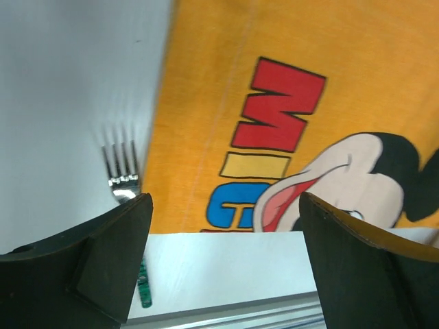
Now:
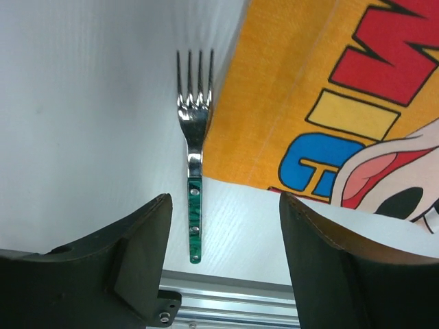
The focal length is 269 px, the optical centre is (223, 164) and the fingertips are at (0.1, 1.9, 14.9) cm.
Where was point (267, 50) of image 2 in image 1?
[177, 131]
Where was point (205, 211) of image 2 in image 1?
[149, 261]
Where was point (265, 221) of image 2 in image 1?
[202, 255]
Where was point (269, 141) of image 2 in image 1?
[193, 195]
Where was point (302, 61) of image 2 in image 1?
[208, 135]
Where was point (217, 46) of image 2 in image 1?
[135, 137]
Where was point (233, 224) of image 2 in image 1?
[175, 265]
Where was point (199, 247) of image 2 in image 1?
[149, 292]
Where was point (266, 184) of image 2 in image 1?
[198, 228]
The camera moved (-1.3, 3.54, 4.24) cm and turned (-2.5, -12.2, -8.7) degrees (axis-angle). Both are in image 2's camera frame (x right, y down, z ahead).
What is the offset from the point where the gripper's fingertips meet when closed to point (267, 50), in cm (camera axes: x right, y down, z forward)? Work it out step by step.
Same point in image 1: (177, 131)
Lens distortion: small
Without the rotation = (177, 131) rotated by (2.5, 12.2, 8.7) degrees = (241, 117)
Shift in y = 117 − 50 = 67 px
Pixels from centre = 117 − 164 = -47 px
Depth = (focal length × move down − pixels from centre × move ahead) ÷ shift = (269 × 3.54 − (-47) × 4.24) ÷ 67 = (952.26 − (-199.28)) ÷ 67 = 1151.54 ÷ 67 = 17.2 cm
Right of the camera = (x − centre x) × depth ÷ focal length = (267 − 223) × 17.2 ÷ 269 = 2.8 cm
Down from the camera = (y − centre y) × depth ÷ focal length = (50 − 164) × 17.2 ÷ 269 = -7.3 cm
Offset = (right, down, depth) − fingertips = (2.8, -7.3, 17.2) − (0.1, 1.9, 14.9) = (2.7, -9.2, 2.3) cm
Is that point where the fingertips would close? no
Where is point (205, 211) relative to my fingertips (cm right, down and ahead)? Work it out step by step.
Same point in image 1: (149, 261)
Lens distortion: small
Without the rotation = (149, 261) rotated by (2.5, 12.2, 8.7) degrees = (196, 237)
Shift in y = 237 − 211 = 26 px
Pixels from centre = 237 − 164 = 73 px
Depth = (focal length × move down − pixels from centre × move ahead) ÷ shift = (269 × 3.54 − 73 × 4.24) ÷ 26 = (952.26 − 309.52) ÷ 26 = 642.74 ÷ 26 = 24.7 cm
Right of the camera = (x − centre x) × depth ÷ focal length = (205 − 223) × 24.7 ÷ 269 = -1.7 cm
Down from the camera = (y − centre y) × depth ÷ focal length = (211 − 164) × 24.7 ÷ 269 = 4.3 cm
Offset = (right, down, depth) − fingertips = (-1.7, 4.3, 24.7) − (0.1, 1.9, 14.9) = (-1.8, 2.4, 9.8) cm
Is that point where the fingertips would close? no
